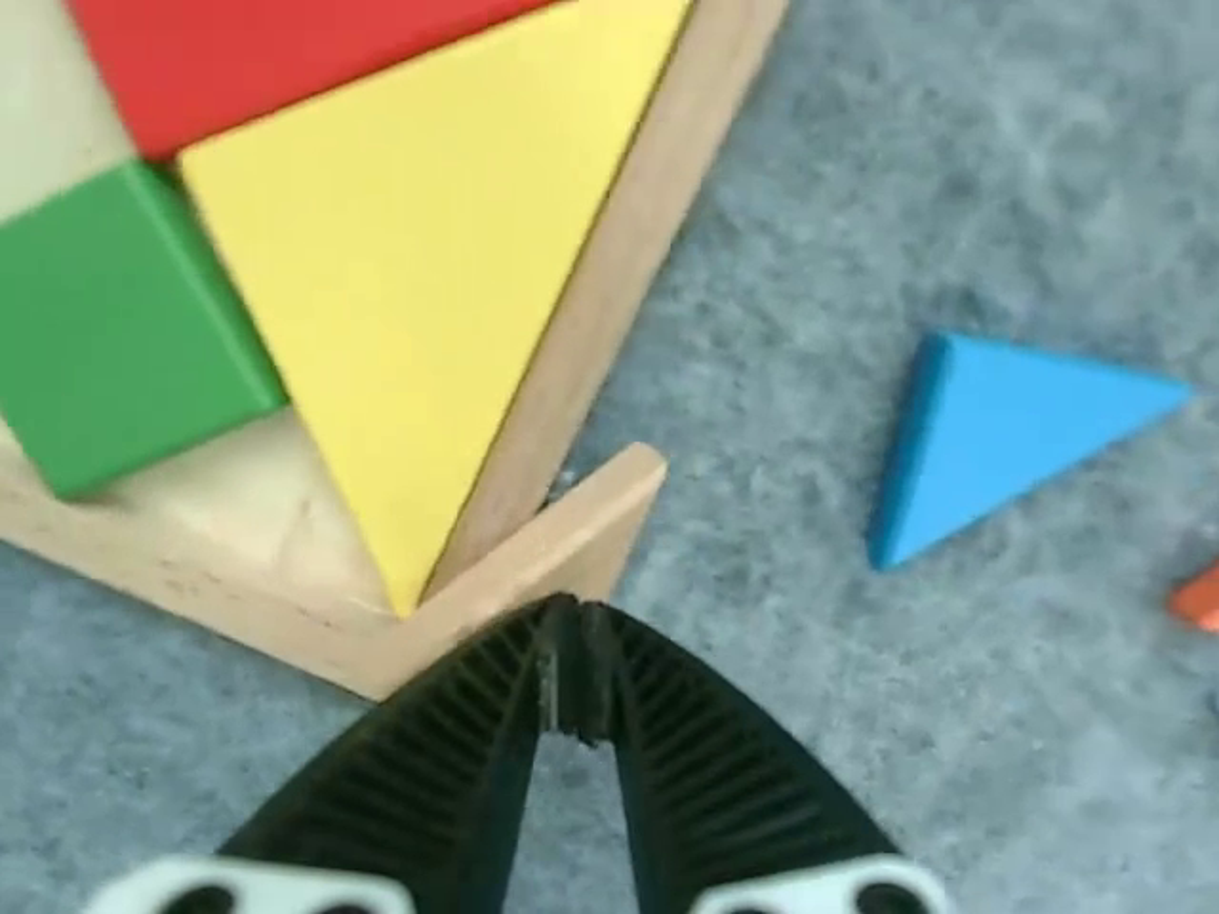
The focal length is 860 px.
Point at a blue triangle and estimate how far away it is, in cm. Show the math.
Pixel: (991, 438)
Endpoints: (950, 332), (1036, 485)
Span in pixels = √((1036 − 950)² + (485 − 332)²) = 176 px
Real span ≈ 2.4 cm
Distance from the camera = focal length × real span / span in pixels = 860 × 2.4 / 176 = 11.7 cm
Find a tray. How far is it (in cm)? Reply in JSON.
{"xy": [639, 212], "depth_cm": 10.6}
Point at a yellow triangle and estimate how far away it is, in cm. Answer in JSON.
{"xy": [421, 267], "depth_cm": 10.8}
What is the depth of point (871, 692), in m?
0.134
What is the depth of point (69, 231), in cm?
10.5
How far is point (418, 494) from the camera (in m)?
0.117
